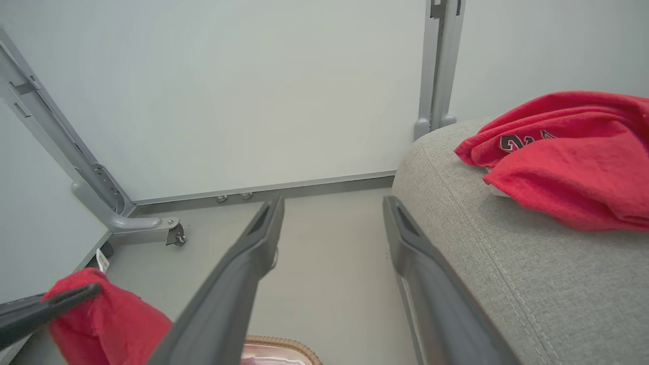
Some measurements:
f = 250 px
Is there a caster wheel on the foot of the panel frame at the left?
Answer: Yes, there is a caster wheel on the foot of the frame.
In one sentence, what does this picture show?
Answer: A gripper's two dark fingers reach into a space enclosed by white panels, with red fabric lying on a grey upholstered surface at the right and more red fabric held by another dark gripper at the lower left.
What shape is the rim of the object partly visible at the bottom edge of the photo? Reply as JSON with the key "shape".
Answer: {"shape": "curved"}
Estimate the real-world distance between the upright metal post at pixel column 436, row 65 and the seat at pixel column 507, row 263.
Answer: around 0.570 m
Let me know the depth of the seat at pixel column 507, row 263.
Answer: around 0.213 m
